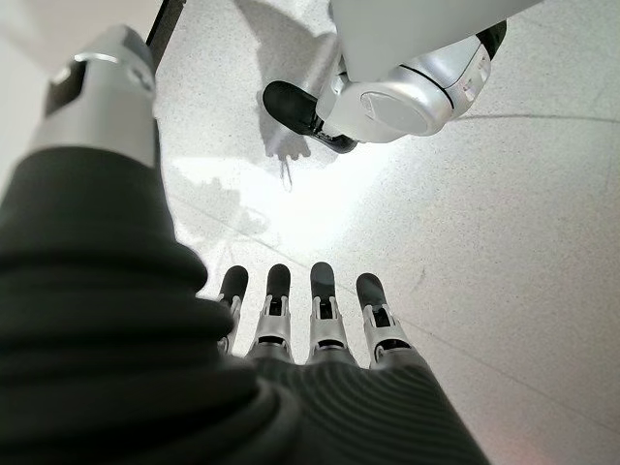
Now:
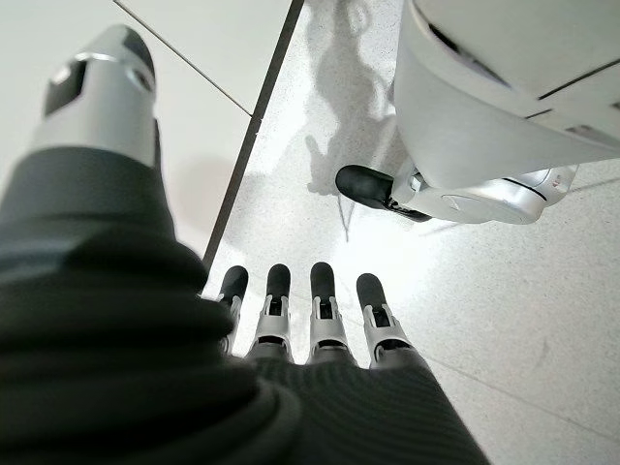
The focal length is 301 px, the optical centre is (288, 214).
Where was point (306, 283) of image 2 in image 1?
[221, 205]
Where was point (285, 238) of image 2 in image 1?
[201, 155]
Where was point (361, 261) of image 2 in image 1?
[280, 187]
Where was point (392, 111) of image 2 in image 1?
[332, 28]
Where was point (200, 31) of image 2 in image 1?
out of view
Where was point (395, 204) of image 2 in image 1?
[320, 129]
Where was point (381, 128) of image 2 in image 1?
[318, 45]
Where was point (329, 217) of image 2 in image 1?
[253, 138]
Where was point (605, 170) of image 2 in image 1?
[504, 124]
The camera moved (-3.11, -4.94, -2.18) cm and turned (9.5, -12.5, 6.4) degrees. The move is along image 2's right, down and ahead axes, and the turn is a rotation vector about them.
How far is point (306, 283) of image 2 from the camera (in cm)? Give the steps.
Match in image 1: (221, 205)
Lens distortion: small
Corrected for the turn = (221, 205) rotated by (-9.5, 12.5, -6.4) degrees = (290, 259)
Disparity in y = 259 − 283 = -24 px
Pixels from centre = 259 − 214 = 45 px
Depth = (focal length × move down − pixels from centre × move ahead) ÷ disparity = (301 × (-4.94) − 45 × (-2.18)) ÷ (-24) = (-1486.94 − (-98.1)) ÷ (-24) = -1388.84 ÷ (-24) = 57.9 cm
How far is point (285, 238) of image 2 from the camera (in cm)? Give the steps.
Match in image 1: (201, 155)
Lens distortion: small
Corrected for the turn = (201, 155) rotated by (-9.5, 12.5, -6.4) degrees = (267, 213)
Disparity in y = 213 − 238 = -25 px
Pixels from centre = 213 − 214 = -1 px
Depth = (focal length × move down − pixels from centre × move ahead) ÷ disparity = (301 × (-4.94) − (-1) × (-2.18)) ÷ (-25) = (-1486.94 − 2.18) ÷ (-25) = -1489.12 ÷ (-25) = 59.6 cm
